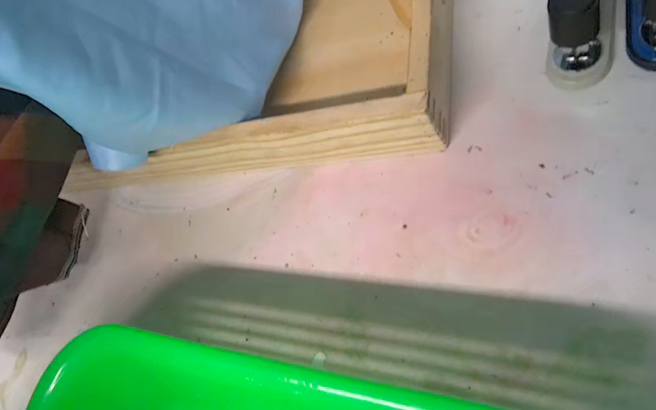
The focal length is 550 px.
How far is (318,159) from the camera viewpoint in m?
0.45

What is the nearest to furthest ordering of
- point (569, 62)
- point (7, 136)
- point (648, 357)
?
point (648, 357)
point (7, 136)
point (569, 62)

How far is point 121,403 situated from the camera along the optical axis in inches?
15.34

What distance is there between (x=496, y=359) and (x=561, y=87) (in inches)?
6.89

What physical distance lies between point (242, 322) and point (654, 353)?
260 mm

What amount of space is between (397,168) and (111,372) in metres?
0.25

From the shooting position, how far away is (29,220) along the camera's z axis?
1.211 ft

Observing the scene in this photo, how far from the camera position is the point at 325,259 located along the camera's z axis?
42.3 centimetres

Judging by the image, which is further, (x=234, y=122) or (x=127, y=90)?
(x=234, y=122)

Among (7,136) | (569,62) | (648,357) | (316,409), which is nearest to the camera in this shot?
(316,409)

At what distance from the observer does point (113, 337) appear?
350 mm

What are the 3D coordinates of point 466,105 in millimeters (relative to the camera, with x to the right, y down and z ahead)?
(97, -68, 423)

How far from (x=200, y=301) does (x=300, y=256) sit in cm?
9.5

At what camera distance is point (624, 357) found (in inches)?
13.03

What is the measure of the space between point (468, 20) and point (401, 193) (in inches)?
5.56

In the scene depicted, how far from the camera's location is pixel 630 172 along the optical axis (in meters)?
0.36

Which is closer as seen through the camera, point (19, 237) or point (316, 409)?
point (316, 409)

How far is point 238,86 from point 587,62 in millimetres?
244

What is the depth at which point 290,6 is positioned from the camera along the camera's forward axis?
1.547 ft

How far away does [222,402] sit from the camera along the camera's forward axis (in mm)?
362

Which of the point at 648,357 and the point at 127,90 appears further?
the point at 127,90

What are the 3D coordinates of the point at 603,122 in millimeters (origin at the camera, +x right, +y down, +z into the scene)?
(170, -50, 381)

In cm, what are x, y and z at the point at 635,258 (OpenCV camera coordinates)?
(16.9, 2.7, 34.6)
